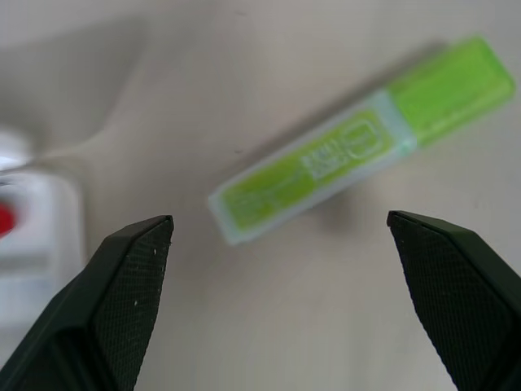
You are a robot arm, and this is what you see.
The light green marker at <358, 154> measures 23 millimetres across.
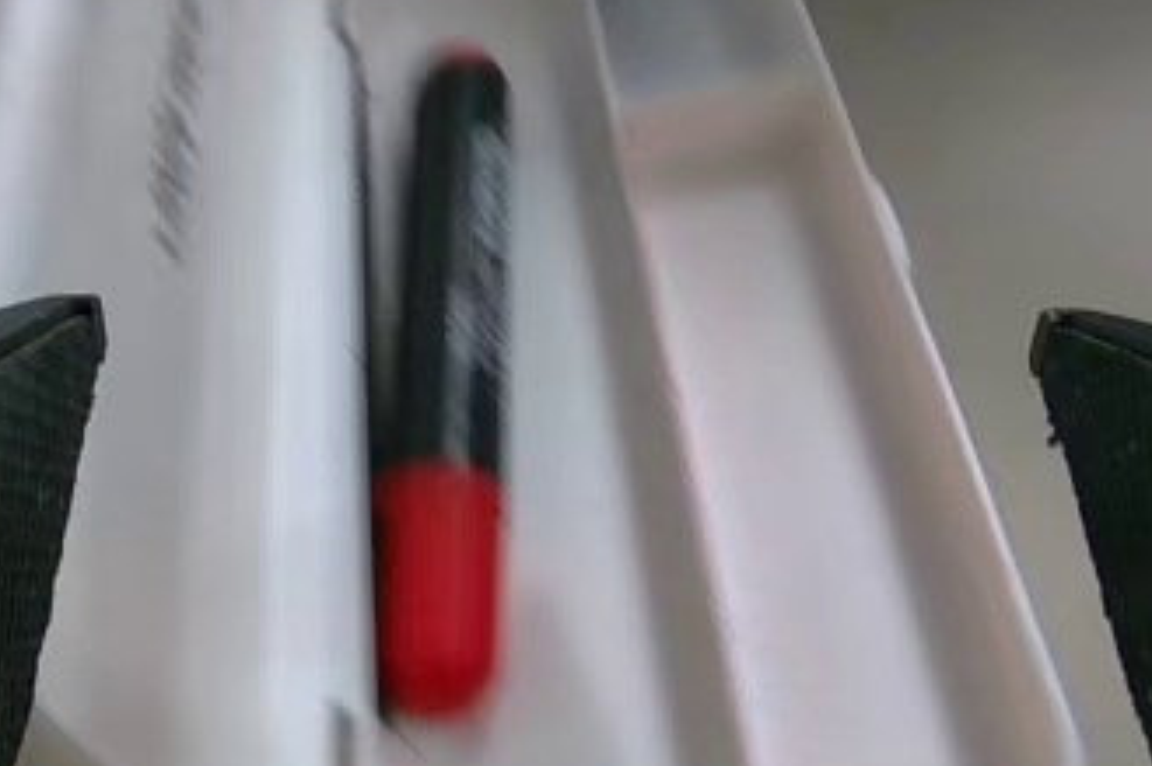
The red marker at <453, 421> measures 15 millimetres across.
